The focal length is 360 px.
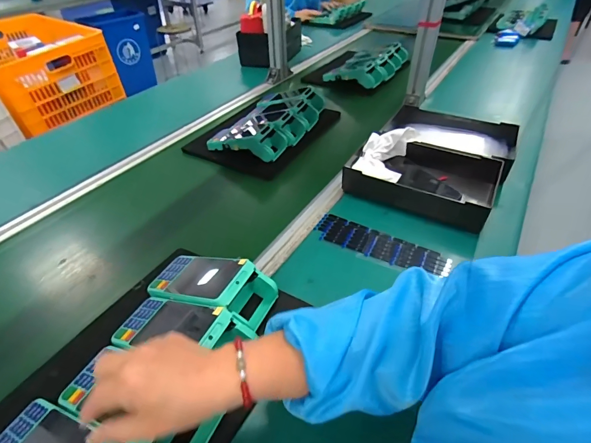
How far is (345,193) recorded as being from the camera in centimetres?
67.0

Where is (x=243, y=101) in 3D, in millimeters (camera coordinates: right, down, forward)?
(-159, -365, 1079)

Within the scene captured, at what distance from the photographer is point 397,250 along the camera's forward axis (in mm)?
551

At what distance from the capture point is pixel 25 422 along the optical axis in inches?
14.23

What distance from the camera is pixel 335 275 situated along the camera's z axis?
528 mm

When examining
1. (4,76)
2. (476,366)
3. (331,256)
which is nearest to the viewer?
(476,366)

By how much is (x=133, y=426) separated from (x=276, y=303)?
23.9 cm

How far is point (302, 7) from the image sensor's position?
5.872 ft

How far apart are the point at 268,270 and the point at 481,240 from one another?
405 mm

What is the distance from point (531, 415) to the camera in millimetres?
204

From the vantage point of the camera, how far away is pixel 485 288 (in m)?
0.262

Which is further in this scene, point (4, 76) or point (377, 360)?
point (4, 76)

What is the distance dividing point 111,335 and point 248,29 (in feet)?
3.688

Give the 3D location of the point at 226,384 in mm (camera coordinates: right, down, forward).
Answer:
(-56, 132, 287)

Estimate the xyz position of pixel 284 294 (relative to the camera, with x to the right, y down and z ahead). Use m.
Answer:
(-0.015, 0.102, 0.495)

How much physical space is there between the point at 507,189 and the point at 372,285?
0.364 meters

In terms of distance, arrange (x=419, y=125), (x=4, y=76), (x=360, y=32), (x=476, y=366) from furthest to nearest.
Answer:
(x=360, y=32), (x=4, y=76), (x=419, y=125), (x=476, y=366)

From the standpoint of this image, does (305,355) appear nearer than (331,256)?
Yes

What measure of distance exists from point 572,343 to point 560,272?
6.0 cm

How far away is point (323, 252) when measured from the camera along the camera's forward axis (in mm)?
559

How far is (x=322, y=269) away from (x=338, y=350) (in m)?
0.240

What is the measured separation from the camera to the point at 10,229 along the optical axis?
641mm

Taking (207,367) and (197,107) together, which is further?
(197,107)
